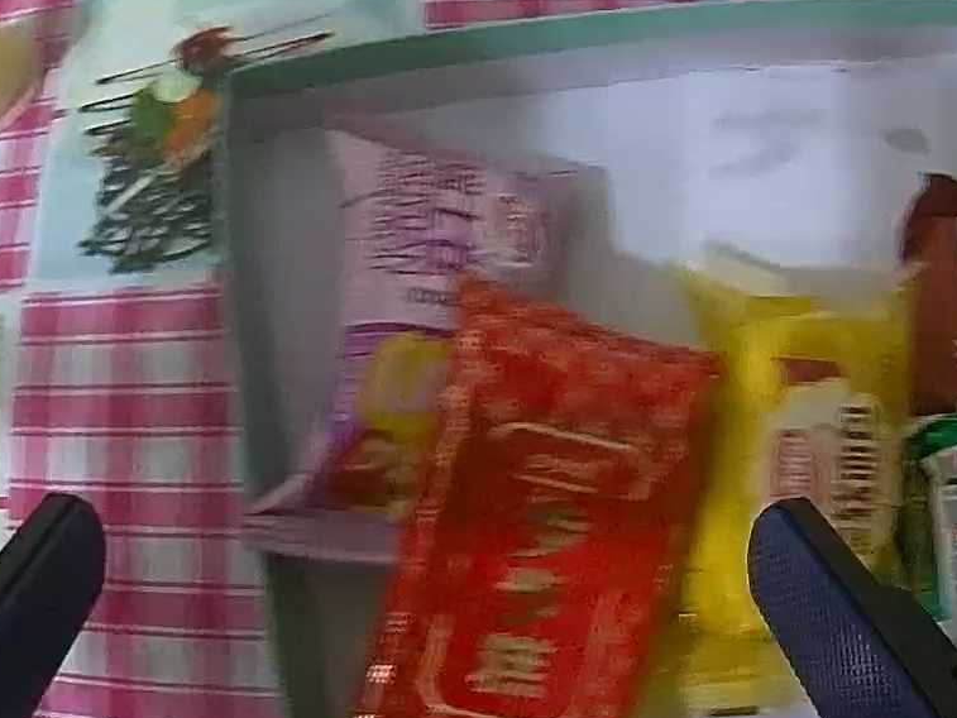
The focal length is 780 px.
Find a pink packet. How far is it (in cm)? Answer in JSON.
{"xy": [422, 216], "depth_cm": 17.0}
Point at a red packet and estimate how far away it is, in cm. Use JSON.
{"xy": [549, 518], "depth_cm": 14.3}
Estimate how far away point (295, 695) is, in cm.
14.5
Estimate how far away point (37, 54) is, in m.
0.240
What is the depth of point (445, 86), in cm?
21.5
